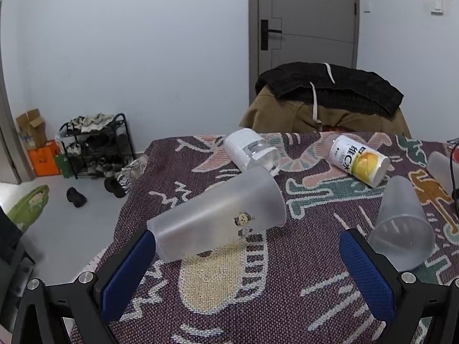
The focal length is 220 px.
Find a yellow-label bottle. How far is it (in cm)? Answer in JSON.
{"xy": [359, 160], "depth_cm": 35.0}
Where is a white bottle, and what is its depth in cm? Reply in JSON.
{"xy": [249, 149], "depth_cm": 35.5}
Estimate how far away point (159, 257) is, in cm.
24.3
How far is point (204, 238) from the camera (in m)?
0.236
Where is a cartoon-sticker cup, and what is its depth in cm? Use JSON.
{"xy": [223, 214], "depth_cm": 23.4}
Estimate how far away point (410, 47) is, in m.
0.890
